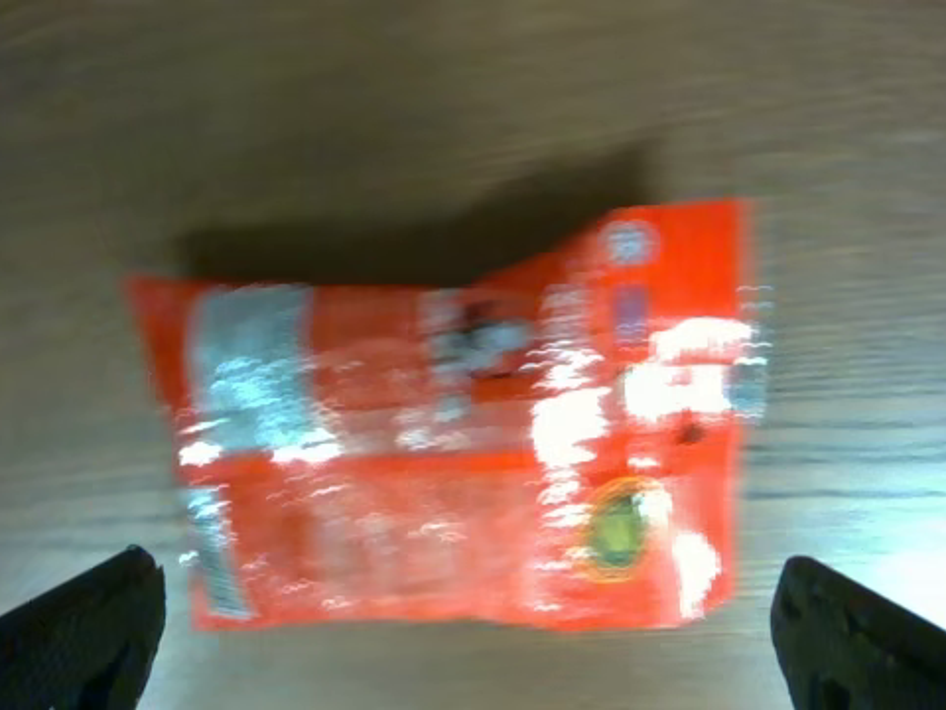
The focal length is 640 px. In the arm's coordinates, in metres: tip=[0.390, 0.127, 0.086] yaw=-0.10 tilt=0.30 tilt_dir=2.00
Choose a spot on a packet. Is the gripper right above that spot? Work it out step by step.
Packet: pixel (460, 444)
Going straight down, the gripper lands at: (507, 450)
Gap right in the picture ~ -0.012 m
Gap up in the picture ~ 0.001 m
Picture right, in the arm's axes = (cos(yaw), sin(yaw)) = (cos(-0.10), sin(-0.10)) = (0.995, -0.100)
Picture up, in the arm's axes = (-sin(yaw), cos(yaw)) = (0.100, 0.995)
Move = gap right * picture right + gap up * picture up = -0.012 * (0.995, -0.100) + 0.001 * (0.100, 0.995) = (-0.012, 0.002) m
Goal = tip + move = (0.390, 0.127) + (-0.012, 0.002) = (0.378, 0.129) m
Length of the move = sqrt((-0.012)**2 + 0.002**2) = 0.012 m
Lined up (within 0.02 m)? 0.012 < 0.02, so yes
